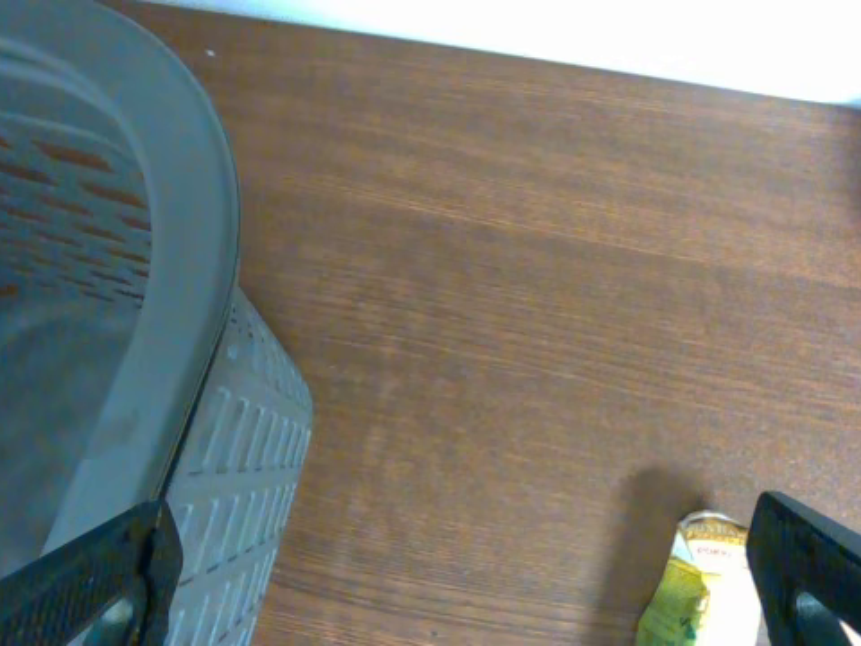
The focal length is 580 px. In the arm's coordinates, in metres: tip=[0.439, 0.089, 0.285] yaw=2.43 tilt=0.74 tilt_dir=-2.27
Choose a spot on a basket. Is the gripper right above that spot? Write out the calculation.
Basket: pixel (200, 214)
Spot straight below the gripper: (472, 502)
Gap right in the picture ≈ -0.062 m
Gap up in the picture ≈ 0.067 m
Picture right, in the arm's axes = (cos(yaw), sin(yaw)) = (cos(2.43), sin(2.43)) = (-0.757, 0.653)
Picture up, in the arm's axes = (-sin(yaw), cos(yaw)) = (-0.653, -0.757)
Move = gap right × picture right + gap up × picture up = -0.062 × (-0.757, 0.653) + 0.067 × (-0.653, -0.757) = (0.003, -0.091) m
Goal = tip + move = (0.439, 0.089) + (0.003, -0.091) = (0.442, -0.002) m
Length of the move = √(0.003² + (-0.091)²) = 0.091 m
Lined up (within 0.02 m)? 0.091 ≥ 0.02, so no
